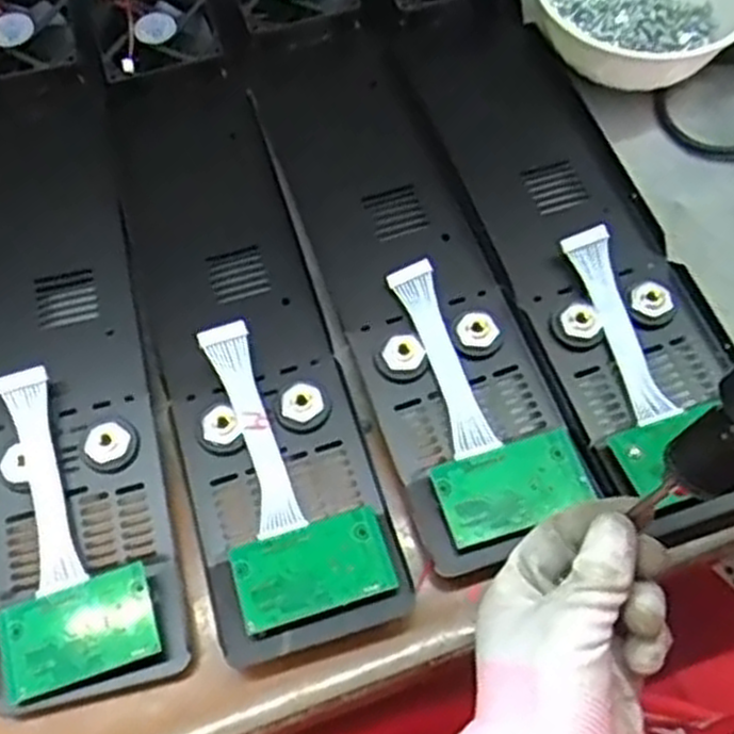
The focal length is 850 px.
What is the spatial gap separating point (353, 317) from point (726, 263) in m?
0.228

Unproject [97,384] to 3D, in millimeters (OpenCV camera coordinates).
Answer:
(-152, 10, 472)

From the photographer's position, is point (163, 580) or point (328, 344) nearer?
point (163, 580)

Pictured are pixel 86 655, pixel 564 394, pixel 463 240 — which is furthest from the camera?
pixel 463 240

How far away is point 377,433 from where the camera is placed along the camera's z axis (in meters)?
0.466

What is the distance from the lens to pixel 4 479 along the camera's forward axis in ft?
1.456

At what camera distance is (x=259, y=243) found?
1.698 feet

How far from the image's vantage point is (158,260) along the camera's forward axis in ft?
1.657

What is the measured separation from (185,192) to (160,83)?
0.091 metres

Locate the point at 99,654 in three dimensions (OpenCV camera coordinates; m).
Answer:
(-0.126, 0.136, 0.399)

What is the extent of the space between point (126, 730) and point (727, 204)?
1.484 ft

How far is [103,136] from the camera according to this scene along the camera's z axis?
1.761ft

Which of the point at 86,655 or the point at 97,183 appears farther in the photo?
the point at 97,183

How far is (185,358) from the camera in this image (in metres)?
0.477

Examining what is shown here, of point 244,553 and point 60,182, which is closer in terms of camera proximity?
point 244,553

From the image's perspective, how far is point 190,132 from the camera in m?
0.551

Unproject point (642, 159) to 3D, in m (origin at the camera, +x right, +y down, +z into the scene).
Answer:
(0.174, -0.131, 0.536)

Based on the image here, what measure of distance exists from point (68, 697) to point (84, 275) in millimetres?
234

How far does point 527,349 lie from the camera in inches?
18.76

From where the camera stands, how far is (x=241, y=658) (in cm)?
40.6

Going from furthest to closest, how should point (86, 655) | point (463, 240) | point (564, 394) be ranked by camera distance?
1. point (463, 240)
2. point (564, 394)
3. point (86, 655)

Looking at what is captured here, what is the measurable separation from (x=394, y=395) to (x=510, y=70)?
26.4 cm

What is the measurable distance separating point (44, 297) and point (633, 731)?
381 mm
